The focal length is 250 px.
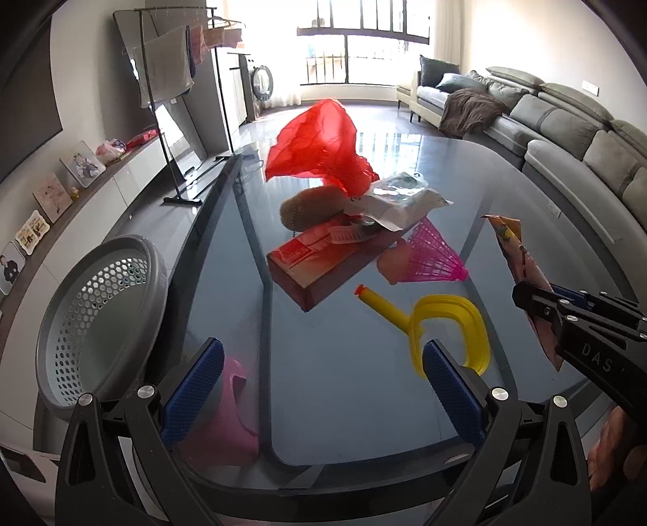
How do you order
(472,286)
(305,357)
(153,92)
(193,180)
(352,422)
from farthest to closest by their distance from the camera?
(193,180), (153,92), (472,286), (305,357), (352,422)

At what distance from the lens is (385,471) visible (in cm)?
12.8

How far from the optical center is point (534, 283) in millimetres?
124

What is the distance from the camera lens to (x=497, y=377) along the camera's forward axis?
16.0 cm

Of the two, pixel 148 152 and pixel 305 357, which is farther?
pixel 148 152

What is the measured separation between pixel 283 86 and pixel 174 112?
1.809m

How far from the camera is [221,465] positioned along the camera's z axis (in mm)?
133

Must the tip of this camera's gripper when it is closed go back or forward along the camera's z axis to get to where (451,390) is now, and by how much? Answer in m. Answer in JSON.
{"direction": "back", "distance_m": 0.052}

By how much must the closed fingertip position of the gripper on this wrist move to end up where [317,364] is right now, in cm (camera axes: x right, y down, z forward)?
(-0.5, 4.0, 5.9)

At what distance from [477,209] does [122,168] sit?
1.333m

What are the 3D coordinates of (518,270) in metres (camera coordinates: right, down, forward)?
(0.137, 0.000, 0.135)

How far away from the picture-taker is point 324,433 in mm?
152

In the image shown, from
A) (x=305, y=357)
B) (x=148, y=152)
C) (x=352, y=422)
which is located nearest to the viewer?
(x=352, y=422)

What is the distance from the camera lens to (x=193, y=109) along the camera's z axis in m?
1.357

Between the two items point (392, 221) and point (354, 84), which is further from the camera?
point (354, 84)

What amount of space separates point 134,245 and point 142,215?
1272 mm

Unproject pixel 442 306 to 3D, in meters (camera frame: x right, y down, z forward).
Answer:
(0.097, 0.030, 0.186)

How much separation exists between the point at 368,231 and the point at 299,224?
0.071 m

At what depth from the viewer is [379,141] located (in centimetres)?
50.1

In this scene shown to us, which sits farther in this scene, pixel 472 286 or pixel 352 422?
pixel 472 286

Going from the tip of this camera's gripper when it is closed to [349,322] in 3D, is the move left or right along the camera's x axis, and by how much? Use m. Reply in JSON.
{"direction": "right", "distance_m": 0.023}

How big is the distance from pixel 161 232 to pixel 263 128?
5.340 feet

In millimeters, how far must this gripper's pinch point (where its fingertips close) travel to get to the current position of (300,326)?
87

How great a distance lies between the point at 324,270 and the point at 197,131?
195.5 centimetres

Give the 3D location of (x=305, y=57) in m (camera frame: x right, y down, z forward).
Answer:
(-0.247, -2.881, 2.428)

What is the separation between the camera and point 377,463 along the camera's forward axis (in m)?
0.133

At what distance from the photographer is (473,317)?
0.182m
